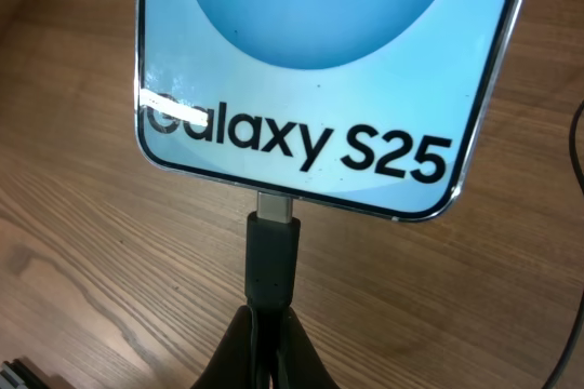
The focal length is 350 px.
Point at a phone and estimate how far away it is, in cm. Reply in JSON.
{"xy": [312, 98], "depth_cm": 6.6}
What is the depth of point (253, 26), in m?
0.066
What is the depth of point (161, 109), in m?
0.075
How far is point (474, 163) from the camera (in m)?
0.347
